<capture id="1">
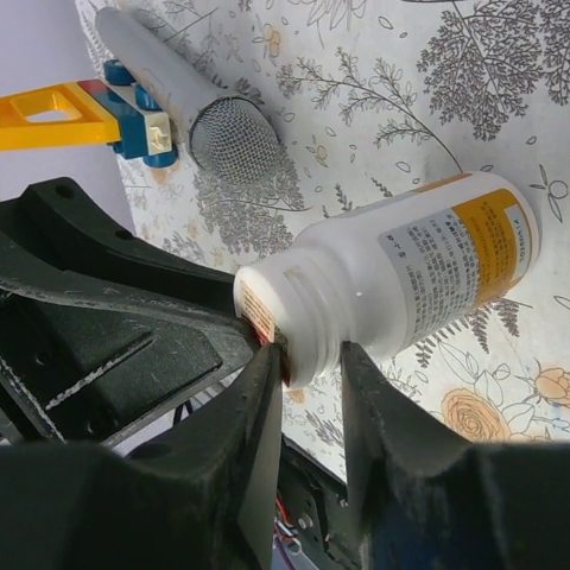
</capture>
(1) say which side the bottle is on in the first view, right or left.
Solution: Right.
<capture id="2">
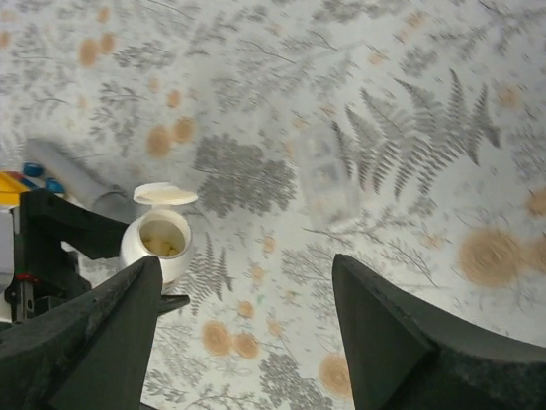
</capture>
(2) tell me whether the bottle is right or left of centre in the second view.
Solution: Left.
